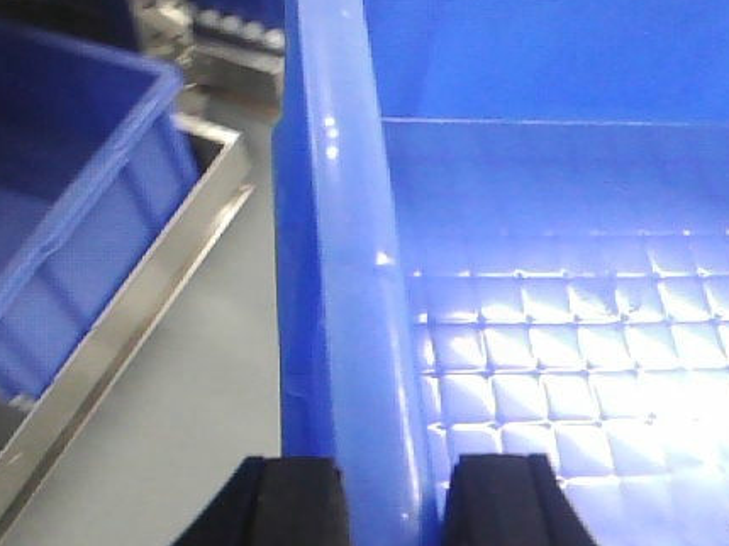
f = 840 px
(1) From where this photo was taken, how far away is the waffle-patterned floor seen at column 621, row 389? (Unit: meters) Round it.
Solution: 0.33 m.
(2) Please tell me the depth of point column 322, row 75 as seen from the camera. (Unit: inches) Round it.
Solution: 6 in.
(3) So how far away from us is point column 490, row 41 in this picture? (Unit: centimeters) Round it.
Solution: 36 cm.
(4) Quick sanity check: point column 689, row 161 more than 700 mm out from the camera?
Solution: Nope.
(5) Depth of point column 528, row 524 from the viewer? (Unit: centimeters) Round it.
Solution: 9 cm.
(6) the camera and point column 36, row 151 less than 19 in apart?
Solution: Nope.
